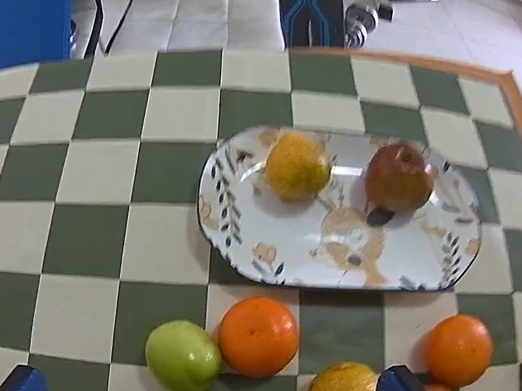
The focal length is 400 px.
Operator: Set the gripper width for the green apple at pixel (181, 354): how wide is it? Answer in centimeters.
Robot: 5.6 cm
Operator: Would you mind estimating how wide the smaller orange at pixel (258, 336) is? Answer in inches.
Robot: 2.3 in
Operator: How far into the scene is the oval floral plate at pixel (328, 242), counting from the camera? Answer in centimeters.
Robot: 34.9 cm
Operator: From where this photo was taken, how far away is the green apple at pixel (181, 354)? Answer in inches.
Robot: 11.1 in
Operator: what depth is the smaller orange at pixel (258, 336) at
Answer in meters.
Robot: 0.285 m
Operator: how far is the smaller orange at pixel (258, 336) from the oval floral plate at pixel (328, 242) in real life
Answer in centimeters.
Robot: 11.9 cm
